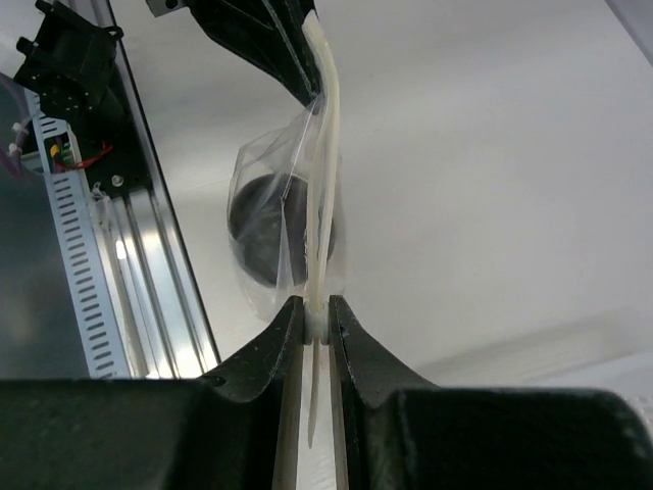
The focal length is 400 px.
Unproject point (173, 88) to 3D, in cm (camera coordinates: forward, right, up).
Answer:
(52.6, -20.2, 21.2)

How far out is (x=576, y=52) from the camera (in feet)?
1.910

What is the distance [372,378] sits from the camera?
76 mm

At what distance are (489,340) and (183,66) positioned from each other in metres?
0.523

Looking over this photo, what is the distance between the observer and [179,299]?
1.469ft

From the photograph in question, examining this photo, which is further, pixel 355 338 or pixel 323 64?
pixel 323 64

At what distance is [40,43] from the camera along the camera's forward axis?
0.357 m

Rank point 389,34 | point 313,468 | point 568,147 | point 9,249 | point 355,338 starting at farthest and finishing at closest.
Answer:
point 389,34, point 568,147, point 9,249, point 313,468, point 355,338

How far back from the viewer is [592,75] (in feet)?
1.874

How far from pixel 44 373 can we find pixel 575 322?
1.950 ft

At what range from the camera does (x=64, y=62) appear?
1.210 ft

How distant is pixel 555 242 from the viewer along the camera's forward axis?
492 millimetres

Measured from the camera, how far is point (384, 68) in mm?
552

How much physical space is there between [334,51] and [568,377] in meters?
0.508

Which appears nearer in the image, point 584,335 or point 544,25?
point 584,335

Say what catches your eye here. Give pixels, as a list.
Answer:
- zip strip (332, 120)

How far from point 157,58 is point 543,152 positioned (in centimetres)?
53.5

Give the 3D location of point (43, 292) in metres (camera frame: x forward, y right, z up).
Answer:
(0.441, -0.316, -0.049)
